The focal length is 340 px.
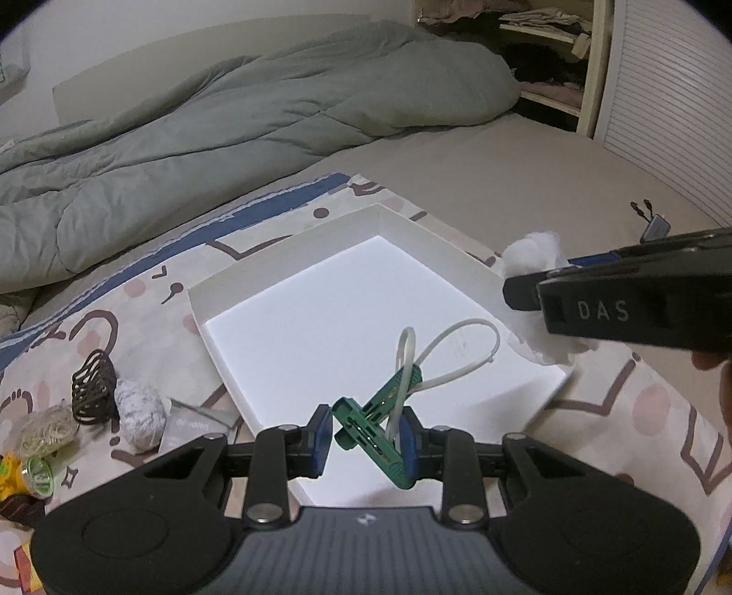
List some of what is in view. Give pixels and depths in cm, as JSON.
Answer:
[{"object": "ribbed green plastic clip", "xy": [390, 456], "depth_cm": 13.4}]

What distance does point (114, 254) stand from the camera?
500 millimetres

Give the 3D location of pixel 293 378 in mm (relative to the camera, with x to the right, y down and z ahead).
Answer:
(-68, 41, 316)

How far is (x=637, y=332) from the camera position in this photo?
0.076 meters

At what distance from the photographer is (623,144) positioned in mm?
748

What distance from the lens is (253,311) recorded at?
1.230ft

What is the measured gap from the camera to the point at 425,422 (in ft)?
0.908

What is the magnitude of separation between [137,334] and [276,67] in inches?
32.62

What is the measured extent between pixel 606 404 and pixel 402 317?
0.769 feet

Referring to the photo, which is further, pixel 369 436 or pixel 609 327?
pixel 369 436

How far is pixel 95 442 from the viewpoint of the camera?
26.2cm

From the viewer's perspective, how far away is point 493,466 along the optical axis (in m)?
0.091

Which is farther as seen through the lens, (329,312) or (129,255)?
(129,255)

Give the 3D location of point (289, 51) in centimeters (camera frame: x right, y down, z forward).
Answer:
(-22.6, -83.8, 73.7)

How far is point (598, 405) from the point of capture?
0.272 metres

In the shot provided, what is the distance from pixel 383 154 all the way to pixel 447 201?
24.6 centimetres

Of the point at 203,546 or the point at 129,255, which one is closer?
the point at 203,546

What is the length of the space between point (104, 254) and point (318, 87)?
1.915 ft
